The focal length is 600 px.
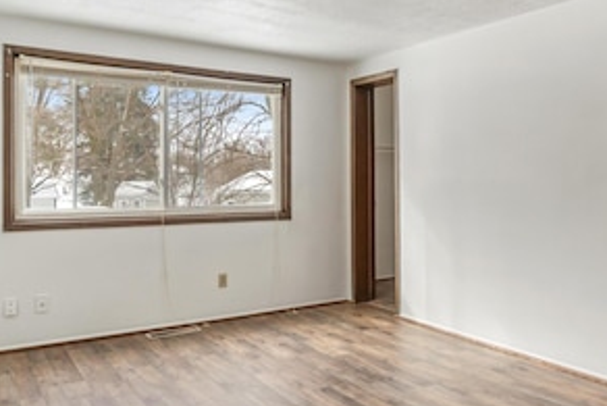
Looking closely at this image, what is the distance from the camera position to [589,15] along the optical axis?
3.28 meters

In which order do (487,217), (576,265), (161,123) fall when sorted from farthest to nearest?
(161,123)
(487,217)
(576,265)

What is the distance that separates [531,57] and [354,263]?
2.60 metres

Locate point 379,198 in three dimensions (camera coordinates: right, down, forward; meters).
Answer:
(0.90, -0.05, 6.85)

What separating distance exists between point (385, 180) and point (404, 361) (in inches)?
128

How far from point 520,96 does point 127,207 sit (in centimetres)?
298

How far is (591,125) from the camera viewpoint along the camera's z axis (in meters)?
3.28

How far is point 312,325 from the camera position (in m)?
4.82

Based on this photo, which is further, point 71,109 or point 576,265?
point 71,109

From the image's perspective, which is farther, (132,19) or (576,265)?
(132,19)

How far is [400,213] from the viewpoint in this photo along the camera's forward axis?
4967 millimetres

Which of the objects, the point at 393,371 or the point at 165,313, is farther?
the point at 165,313

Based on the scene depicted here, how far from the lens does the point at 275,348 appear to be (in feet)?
13.8

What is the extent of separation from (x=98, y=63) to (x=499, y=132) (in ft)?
9.47

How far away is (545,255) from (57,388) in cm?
293

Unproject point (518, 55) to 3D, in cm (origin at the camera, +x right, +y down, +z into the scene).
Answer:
(143, -98, 378)

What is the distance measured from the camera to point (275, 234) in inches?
209

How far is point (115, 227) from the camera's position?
467cm

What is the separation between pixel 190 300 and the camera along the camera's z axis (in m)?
4.96

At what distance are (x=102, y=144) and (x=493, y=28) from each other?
2934 mm

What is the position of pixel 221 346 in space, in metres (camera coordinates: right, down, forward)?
(-0.53, 0.98, 4.32)

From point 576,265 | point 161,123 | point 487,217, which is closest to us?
point 576,265

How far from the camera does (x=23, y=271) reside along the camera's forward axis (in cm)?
442
